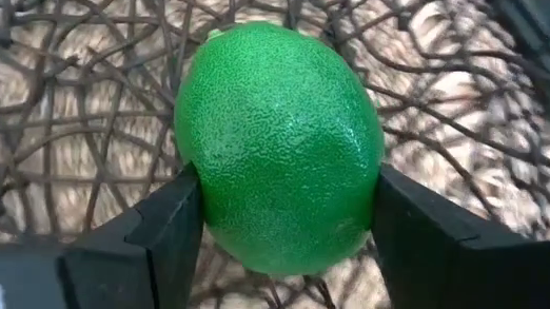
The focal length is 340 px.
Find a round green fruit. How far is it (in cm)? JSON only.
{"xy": [273, 145], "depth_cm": 8.9}
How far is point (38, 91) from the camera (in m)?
0.171
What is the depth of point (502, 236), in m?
0.062
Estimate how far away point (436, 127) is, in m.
0.192
